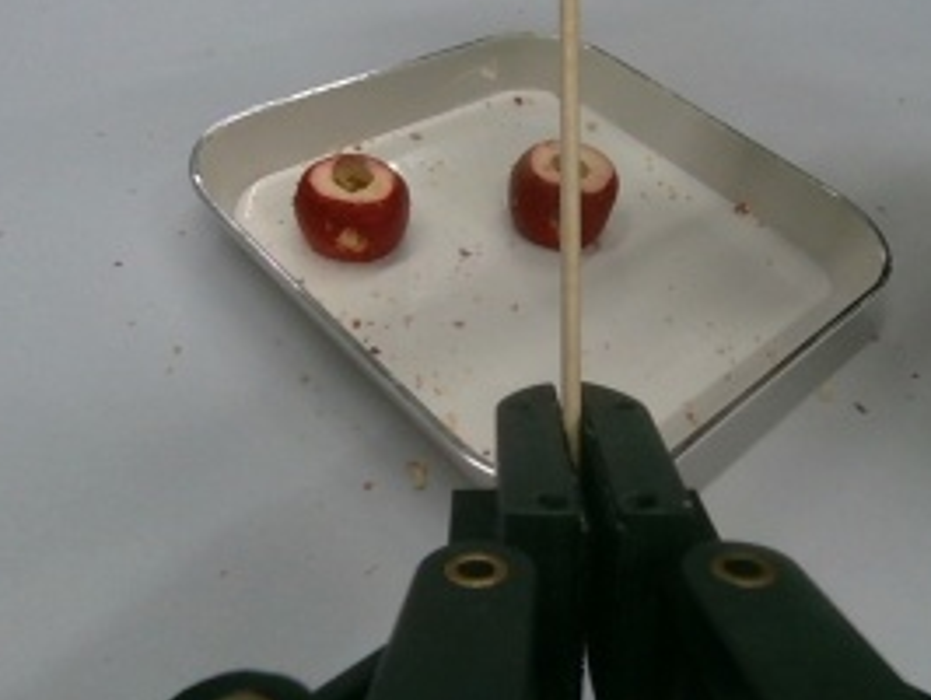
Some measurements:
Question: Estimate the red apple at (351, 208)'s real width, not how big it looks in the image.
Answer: 2.8 cm

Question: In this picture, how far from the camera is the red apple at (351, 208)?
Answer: 18.6 cm

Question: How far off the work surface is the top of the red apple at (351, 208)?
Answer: 2.1 cm

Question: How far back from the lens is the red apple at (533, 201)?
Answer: 20.2 cm

